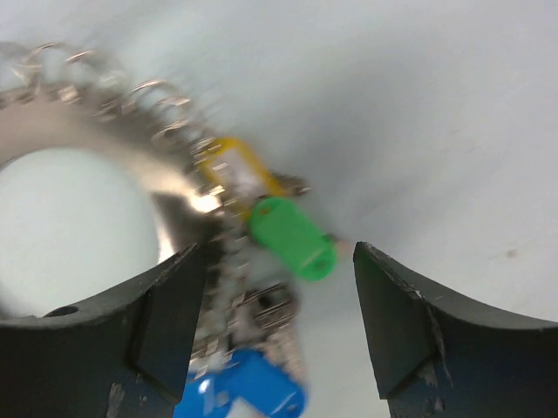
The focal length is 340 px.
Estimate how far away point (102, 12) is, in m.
0.15
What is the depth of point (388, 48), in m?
0.17
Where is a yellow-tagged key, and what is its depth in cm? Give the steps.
Pixel: (229, 163)
Edge pixels: (211, 144), (257, 198)
Apparent size = √((257 - 211)² + (198 - 144)²) = 71 px
Physical size ≈ 3.3 cm
Distance = focal length · physical size / apparent size = 340 · 3.3 / 71 = 15.8 cm
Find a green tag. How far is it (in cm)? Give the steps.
Pixel: (277, 224)
Edge pixels: (256, 204), (328, 272)
Apparent size = √((328 - 256)² + (272 - 204)²) = 99 px
Physical size ≈ 4.8 cm
Distance = focal length · physical size / apparent size = 340 · 4.8 / 99 = 16.5 cm
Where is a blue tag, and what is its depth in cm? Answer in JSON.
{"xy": [206, 400], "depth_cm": 16.4}
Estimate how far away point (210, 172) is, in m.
0.16
